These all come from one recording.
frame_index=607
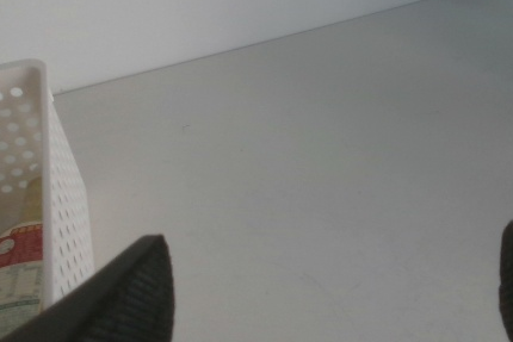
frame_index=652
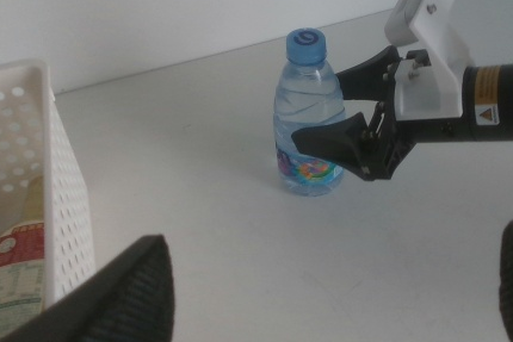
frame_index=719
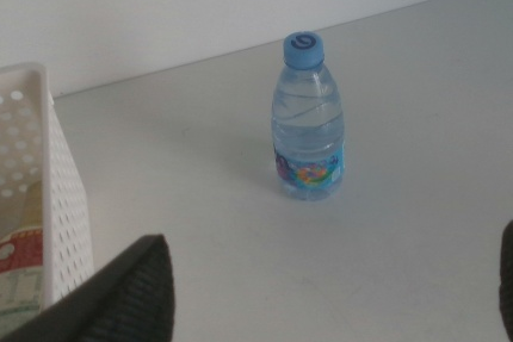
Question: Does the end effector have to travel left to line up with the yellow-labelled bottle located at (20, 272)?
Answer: Yep.

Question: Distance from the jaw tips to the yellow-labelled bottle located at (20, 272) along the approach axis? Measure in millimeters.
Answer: 204 millimetres.

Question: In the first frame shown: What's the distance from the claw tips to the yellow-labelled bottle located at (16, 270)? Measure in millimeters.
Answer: 326 millimetres.

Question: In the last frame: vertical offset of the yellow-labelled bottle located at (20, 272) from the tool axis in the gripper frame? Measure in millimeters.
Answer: 148 millimetres down.

